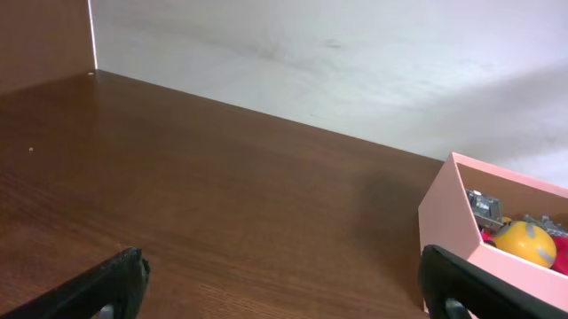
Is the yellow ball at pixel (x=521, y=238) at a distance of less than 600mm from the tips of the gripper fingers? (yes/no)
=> yes
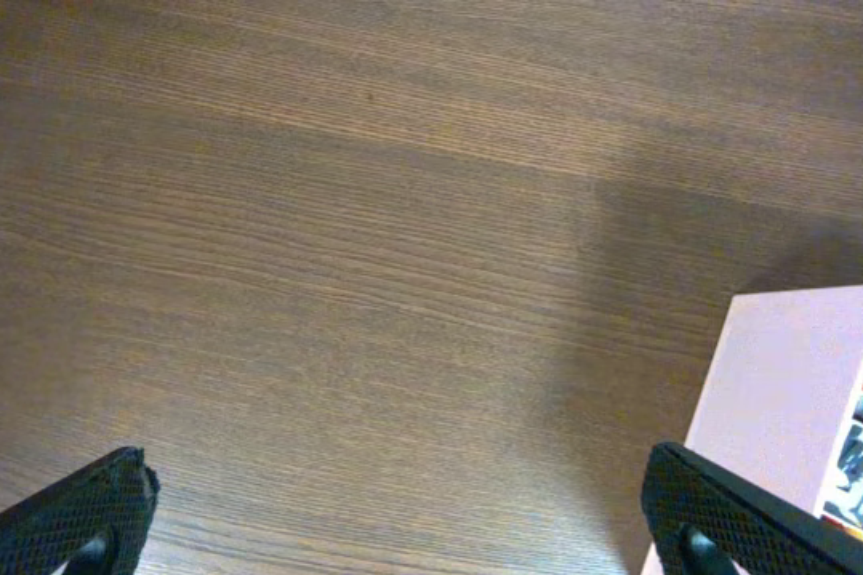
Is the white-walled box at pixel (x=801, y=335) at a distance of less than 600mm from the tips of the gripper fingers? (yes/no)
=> yes
